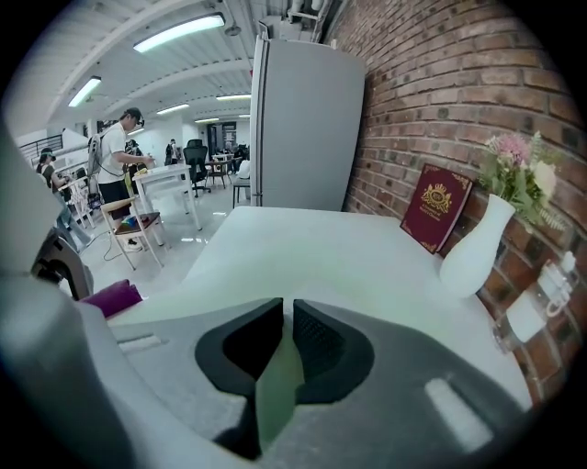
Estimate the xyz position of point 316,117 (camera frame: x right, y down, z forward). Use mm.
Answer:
(117, -568, 551)

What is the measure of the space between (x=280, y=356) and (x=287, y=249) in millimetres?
184

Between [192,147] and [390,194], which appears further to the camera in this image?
[192,147]

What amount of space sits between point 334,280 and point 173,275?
140.5 centimetres

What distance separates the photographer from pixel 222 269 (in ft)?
0.693

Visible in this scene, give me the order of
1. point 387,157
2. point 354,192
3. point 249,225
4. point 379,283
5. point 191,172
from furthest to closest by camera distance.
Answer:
1. point 191,172
2. point 354,192
3. point 387,157
4. point 249,225
5. point 379,283

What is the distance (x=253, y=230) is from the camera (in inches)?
12.50

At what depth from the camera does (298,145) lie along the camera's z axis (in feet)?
2.037

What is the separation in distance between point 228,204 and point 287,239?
2480 mm

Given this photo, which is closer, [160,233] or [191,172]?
[160,233]

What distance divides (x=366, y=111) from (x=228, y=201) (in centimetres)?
257.3

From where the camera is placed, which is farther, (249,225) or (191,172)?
(191,172)

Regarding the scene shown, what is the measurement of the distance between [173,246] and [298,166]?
5.269 feet

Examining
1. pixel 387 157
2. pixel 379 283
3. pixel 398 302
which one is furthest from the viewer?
pixel 387 157

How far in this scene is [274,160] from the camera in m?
0.649

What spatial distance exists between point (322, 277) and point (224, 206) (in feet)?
8.139

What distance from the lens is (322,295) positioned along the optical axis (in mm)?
190

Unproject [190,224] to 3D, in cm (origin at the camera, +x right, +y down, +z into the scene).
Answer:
(-146.5, -13.8, 169.5)

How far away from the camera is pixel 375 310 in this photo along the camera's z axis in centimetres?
17.0

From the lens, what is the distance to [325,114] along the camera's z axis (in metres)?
0.542

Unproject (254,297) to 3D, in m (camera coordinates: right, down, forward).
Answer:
(-0.052, 0.087, 0.176)

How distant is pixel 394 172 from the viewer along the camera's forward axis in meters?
0.481

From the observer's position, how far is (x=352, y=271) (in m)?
0.234
